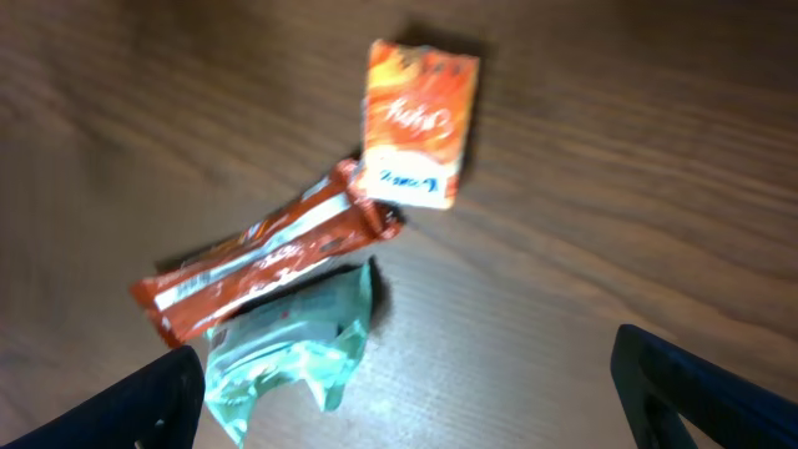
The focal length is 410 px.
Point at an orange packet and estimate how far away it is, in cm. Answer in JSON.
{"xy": [422, 79], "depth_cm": 18.7}
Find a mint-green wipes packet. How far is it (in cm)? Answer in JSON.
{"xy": [292, 342], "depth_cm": 20.9}
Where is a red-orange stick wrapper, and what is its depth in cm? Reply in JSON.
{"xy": [331, 222], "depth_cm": 22.1}
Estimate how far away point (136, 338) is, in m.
0.294
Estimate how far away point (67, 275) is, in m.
0.299
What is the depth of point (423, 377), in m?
0.248
